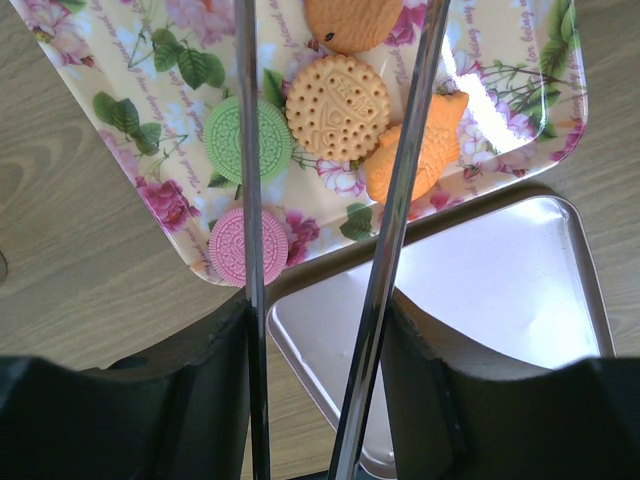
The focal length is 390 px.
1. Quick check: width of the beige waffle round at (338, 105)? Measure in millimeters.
47 millimeters
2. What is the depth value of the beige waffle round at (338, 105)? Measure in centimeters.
18 centimeters
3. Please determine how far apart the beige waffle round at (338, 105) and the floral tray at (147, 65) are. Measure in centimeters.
9 centimeters
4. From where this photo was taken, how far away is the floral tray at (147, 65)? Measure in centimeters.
19 centimeters
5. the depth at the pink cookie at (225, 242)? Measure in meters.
0.21 meters
